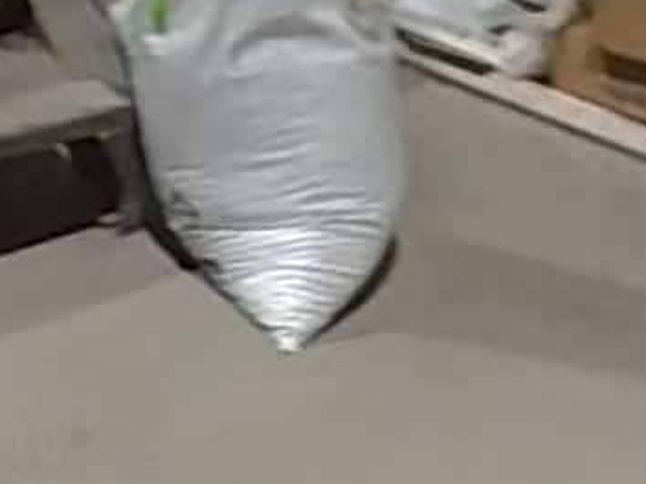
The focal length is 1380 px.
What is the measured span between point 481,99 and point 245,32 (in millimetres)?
834

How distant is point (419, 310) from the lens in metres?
1.851

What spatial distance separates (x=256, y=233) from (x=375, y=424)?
0.307m

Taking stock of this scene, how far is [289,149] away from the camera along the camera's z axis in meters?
1.753

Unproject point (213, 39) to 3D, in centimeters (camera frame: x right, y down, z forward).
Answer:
(-13.3, -24.7, 166.7)

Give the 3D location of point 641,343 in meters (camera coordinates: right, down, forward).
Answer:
(0.431, 0.138, 1.879)

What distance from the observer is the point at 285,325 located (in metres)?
1.813

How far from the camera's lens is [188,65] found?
168.6 cm

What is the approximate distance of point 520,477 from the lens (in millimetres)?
1629

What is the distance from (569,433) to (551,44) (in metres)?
1.032

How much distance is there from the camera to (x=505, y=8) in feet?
9.183

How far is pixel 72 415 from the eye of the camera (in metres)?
1.577

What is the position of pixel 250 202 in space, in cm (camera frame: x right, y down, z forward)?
(-9.4, -5.1, 178.5)

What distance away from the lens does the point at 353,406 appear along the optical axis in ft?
5.514

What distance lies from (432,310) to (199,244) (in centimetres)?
32.6

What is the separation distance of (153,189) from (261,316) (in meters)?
0.245

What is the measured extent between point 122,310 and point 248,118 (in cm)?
29.8

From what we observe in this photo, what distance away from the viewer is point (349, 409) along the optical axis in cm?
167.1
